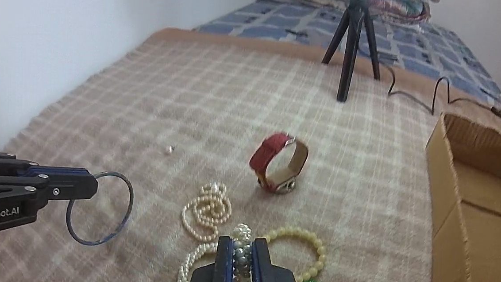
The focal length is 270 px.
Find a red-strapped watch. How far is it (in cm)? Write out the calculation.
Location: (283, 179)
Edges: (265, 189), (288, 134)
Span in the image = √((288 − 265)² + (189 − 134)²) = 60 px
Actual span ≈ 5.9 cm
Depth = focal length × actual span / span in the image = 270 × 5.9 / 60 = 26.6 cm
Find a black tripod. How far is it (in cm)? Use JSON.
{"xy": [356, 15], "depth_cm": 35.2}
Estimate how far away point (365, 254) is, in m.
0.22
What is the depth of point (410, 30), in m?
0.83
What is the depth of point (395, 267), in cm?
20.8
